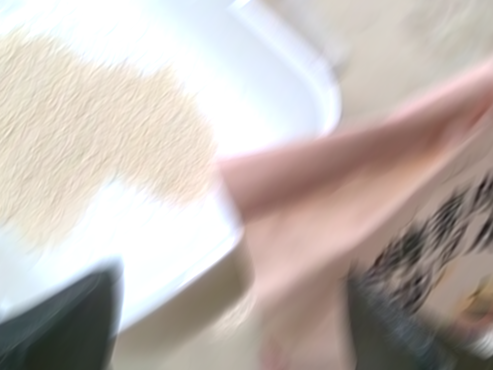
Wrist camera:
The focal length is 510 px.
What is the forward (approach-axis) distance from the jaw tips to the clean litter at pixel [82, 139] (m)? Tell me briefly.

About 0.239 metres along the axis.

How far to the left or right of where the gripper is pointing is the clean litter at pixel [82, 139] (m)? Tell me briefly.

0.139 metres left, approximately.

